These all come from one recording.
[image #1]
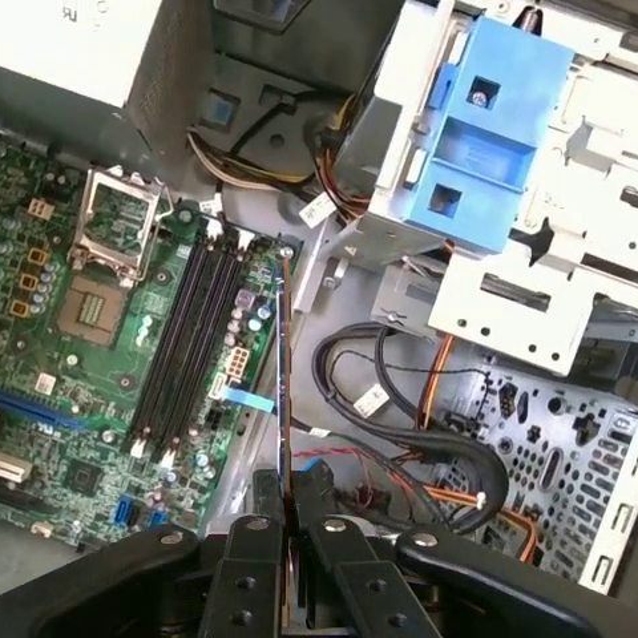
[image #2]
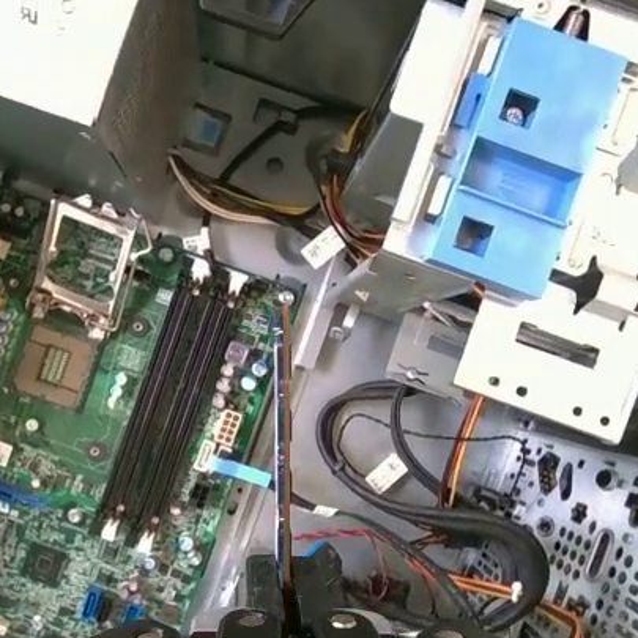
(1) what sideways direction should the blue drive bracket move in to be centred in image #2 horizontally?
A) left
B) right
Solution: A
